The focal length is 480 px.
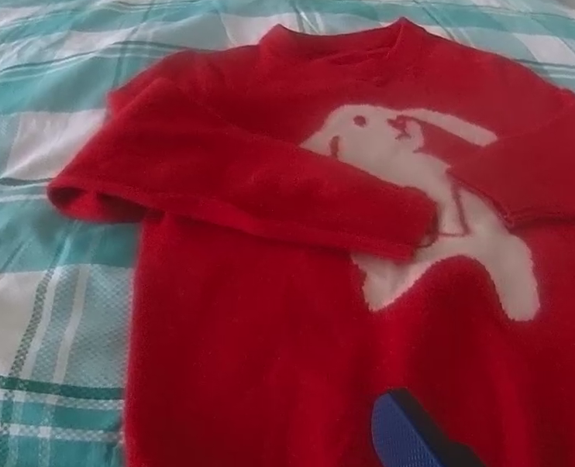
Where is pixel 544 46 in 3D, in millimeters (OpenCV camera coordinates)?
(353, -241, 531)

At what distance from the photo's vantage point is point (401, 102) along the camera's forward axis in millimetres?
376

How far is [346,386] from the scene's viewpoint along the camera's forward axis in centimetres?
19.1

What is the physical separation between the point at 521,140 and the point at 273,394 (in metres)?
0.30

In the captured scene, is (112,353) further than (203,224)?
No

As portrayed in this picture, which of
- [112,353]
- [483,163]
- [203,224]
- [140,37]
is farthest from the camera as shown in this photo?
[140,37]

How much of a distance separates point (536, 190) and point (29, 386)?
12.90 inches

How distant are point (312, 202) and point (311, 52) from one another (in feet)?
0.69

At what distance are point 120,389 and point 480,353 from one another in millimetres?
163

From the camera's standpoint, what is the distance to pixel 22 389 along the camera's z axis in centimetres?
17.1

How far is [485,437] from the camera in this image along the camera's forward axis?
0.599 feet

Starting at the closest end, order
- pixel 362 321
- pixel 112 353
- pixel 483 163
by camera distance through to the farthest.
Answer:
pixel 112 353 < pixel 362 321 < pixel 483 163

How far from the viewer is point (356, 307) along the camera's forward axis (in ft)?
0.74

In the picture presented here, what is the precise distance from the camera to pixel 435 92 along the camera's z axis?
1.304ft

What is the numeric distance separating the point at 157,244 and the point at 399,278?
0.412ft

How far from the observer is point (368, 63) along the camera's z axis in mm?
416

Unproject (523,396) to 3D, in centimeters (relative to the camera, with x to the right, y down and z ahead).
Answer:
(11.2, 7.0, 19.1)

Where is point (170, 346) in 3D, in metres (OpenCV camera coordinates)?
(-0.049, 0.048, 0.195)

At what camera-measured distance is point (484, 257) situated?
255 millimetres

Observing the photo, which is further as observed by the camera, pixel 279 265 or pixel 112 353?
pixel 279 265

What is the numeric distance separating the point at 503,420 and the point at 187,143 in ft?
0.78

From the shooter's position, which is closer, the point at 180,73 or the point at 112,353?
the point at 112,353

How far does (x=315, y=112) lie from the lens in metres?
0.35
